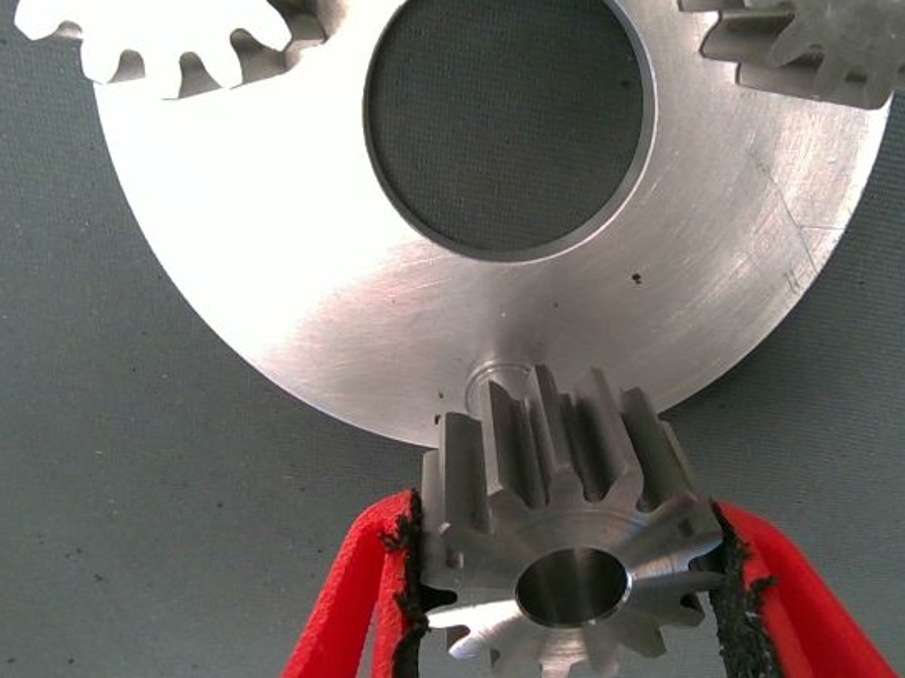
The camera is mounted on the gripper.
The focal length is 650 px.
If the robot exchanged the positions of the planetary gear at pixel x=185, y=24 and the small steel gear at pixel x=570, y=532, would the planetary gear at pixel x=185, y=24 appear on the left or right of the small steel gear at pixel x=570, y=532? right
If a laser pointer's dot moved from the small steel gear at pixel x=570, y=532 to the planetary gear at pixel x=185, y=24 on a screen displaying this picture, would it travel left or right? left
